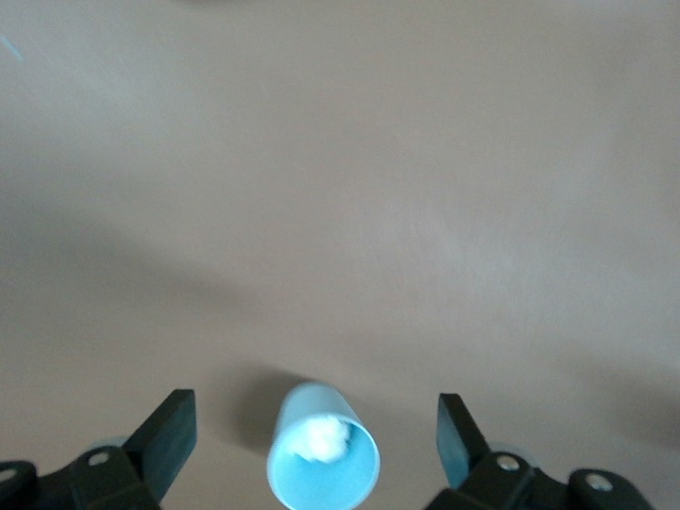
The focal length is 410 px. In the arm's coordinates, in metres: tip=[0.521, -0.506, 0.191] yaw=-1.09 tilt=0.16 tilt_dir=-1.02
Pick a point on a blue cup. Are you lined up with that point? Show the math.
Blue cup: at (321, 457)
Where the gripper would land: (295, 316)
Gap right in the image ≈ 0.016 m
Gap up in the image ≈ -0.109 m
Image right, in the arm's axes = (cos(yaw), sin(yaw)) = (cos(-1.09), sin(-1.09)) = (0.462, -0.887)
Image up, in the arm's axes = (-sin(yaw), cos(yaw)) = (0.887, 0.462)
Move = gap right × image right + gap up × image up = 0.016 × (0.462, -0.887) + (-0.109) × (0.887, 0.462) = (-0.089, -0.065) m
Goal = tip + move = (0.521, -0.506) + (-0.089, -0.065) = (0.432, -0.571) m
Distance to move = √((-0.089)² + (-0.065)²) = 0.110 m
Lined up (within 0.02 m)? 0.110 ≥ 0.02, so no
